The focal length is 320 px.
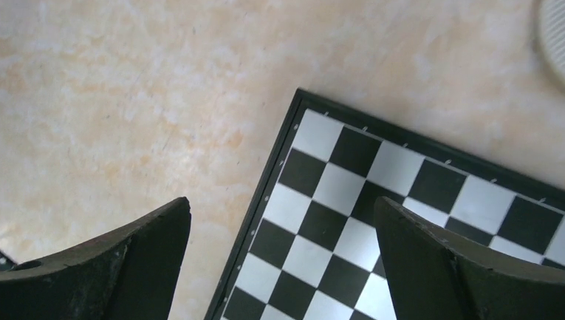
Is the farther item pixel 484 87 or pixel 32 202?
pixel 32 202

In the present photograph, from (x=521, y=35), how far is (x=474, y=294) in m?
0.273

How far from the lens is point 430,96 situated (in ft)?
0.896

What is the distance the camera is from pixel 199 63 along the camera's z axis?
338mm

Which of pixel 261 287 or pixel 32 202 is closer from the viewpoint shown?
pixel 261 287

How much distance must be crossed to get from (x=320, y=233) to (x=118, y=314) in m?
0.212

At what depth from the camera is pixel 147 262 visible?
102 millimetres

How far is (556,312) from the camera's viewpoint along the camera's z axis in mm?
49

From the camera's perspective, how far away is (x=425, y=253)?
0.304 ft

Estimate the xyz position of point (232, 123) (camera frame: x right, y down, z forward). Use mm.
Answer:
(-51, -38, 328)

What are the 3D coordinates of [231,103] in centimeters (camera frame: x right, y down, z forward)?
(-5.2, -5.7, 32.8)

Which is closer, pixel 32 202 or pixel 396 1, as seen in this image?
pixel 396 1

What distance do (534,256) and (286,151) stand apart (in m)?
0.212

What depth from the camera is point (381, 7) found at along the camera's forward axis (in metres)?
0.284

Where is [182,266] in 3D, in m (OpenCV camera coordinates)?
(-0.108, 0.115, 0.347)

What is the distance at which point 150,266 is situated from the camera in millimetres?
105

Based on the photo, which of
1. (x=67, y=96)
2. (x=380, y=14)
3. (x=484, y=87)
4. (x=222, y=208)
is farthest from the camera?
(x=67, y=96)

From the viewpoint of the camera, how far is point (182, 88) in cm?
34.4

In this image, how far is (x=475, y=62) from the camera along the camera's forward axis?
263 millimetres

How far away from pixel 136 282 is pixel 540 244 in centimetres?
27.9

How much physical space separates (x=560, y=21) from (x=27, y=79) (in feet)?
1.830

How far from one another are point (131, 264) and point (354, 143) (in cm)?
21.3

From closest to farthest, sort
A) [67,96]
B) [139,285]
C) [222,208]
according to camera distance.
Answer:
[139,285], [222,208], [67,96]
